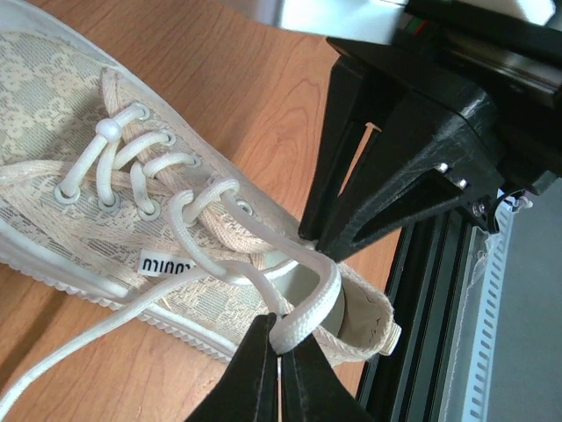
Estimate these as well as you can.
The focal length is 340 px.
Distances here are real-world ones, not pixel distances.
From the spot at pixel (326, 188), how far is the spot at pixel (505, 200)? Roughly is fine. Roughly 37 cm
From the spot at pixel (541, 102), how far is the spot at pixel (527, 346)? Roughly is fine. Roughly 41 cm
From the spot at pixel (513, 349), how far is the spot at pixel (179, 23)? Roughly is fine. Roughly 45 cm
what is distance of the spot at pixel (179, 23) to the camera
Roughly is fine. Roughly 22 cm
